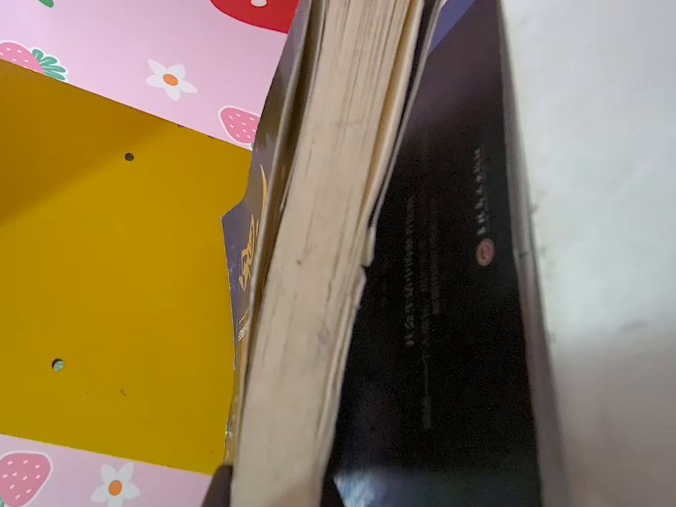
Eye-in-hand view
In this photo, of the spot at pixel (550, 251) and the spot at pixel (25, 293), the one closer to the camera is the spot at pixel (550, 251).
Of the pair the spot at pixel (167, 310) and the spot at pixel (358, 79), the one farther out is the spot at pixel (167, 310).
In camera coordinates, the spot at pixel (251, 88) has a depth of 52.9 centimeters.
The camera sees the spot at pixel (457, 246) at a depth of 13.4 centimeters.
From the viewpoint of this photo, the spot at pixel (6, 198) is 24.8 centimeters away.
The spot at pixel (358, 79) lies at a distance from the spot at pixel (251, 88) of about 48.8 centimeters.
